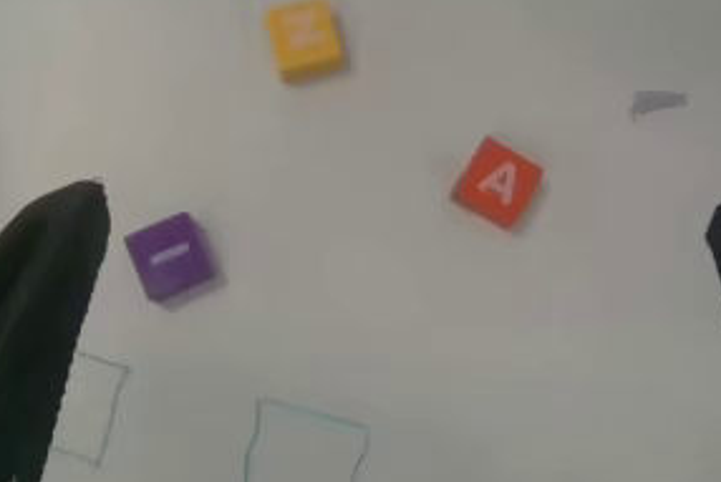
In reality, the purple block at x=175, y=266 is 3.0 centimetres wide.
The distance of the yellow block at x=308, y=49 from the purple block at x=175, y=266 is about 11.3 centimetres.
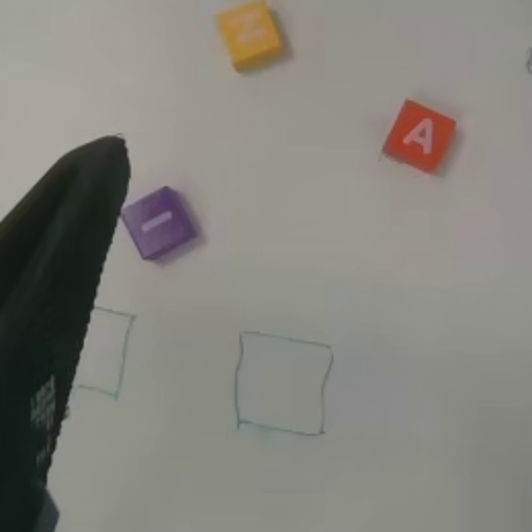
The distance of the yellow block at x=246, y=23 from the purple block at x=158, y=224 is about 11.9 centimetres.
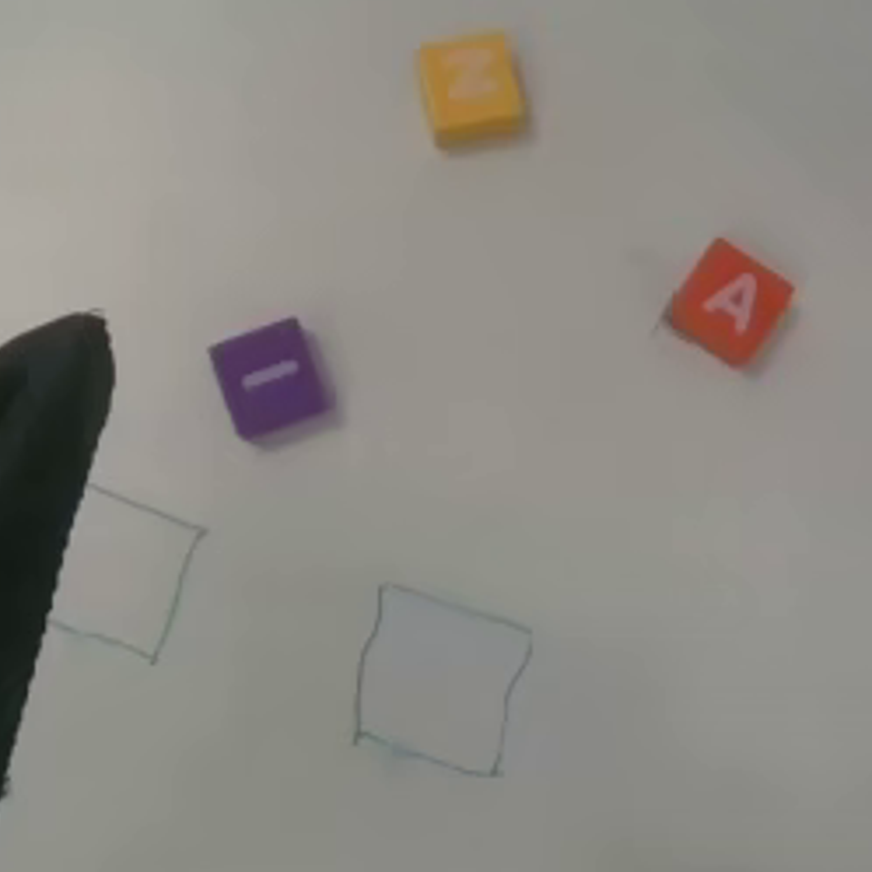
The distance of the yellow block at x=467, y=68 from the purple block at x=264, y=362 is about 11.6 centimetres.
